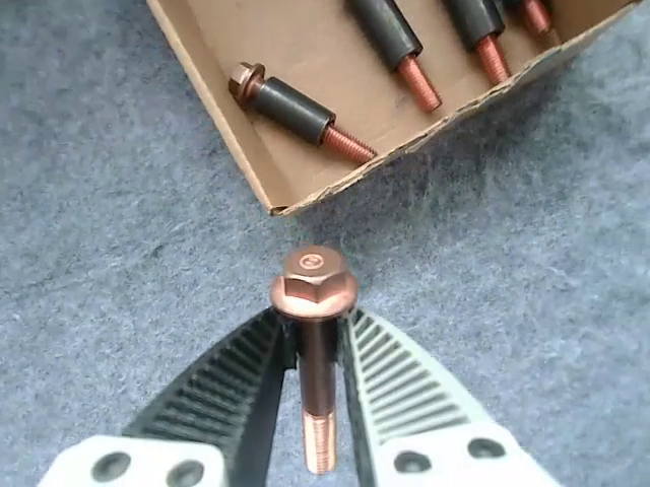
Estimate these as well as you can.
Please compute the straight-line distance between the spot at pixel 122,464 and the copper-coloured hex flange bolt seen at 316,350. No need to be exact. approx. 6 cm
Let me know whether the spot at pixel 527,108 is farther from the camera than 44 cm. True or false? false
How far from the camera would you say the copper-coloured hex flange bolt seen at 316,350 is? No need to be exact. approx. 12 cm
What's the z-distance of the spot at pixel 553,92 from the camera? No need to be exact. approx. 21 cm
